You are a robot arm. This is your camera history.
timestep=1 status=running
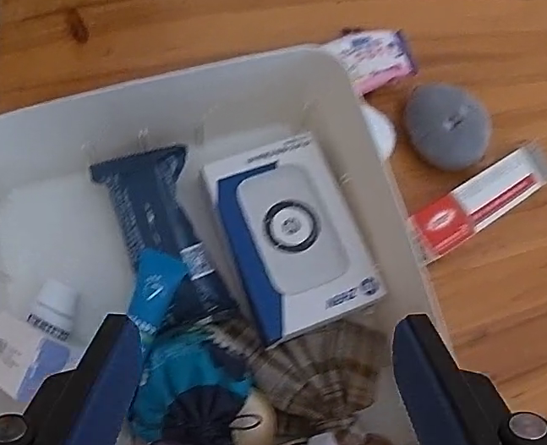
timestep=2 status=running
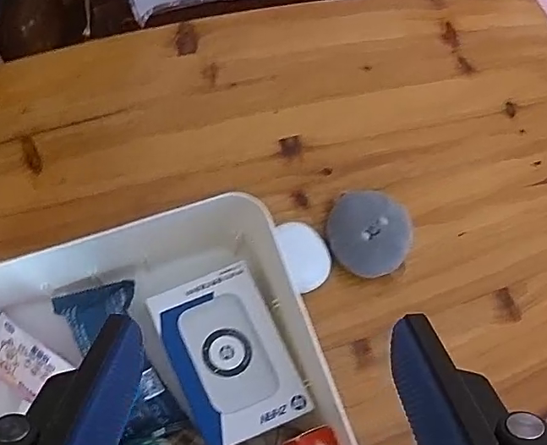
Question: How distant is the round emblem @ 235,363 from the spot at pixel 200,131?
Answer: 19.1 centimetres

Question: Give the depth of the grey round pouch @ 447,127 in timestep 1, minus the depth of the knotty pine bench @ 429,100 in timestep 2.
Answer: -13.4 centimetres

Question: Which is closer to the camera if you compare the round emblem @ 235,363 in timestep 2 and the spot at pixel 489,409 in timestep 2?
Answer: the spot at pixel 489,409 in timestep 2

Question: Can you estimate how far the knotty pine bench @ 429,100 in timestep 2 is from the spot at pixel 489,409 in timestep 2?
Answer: 44.2 centimetres

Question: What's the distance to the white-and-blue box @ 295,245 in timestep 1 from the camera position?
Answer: 30.6 centimetres

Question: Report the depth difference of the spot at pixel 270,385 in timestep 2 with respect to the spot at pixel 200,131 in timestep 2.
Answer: -7.9 centimetres

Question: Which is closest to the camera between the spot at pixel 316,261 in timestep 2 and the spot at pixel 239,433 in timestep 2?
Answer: the spot at pixel 239,433 in timestep 2

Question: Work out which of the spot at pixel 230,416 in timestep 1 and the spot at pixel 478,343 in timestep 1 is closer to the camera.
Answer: the spot at pixel 230,416 in timestep 1

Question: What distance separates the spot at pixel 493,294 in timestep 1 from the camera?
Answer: 33.0 centimetres

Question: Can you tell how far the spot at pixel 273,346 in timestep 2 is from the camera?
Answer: 35.3 centimetres

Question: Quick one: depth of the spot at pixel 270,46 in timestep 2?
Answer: 47.6 centimetres

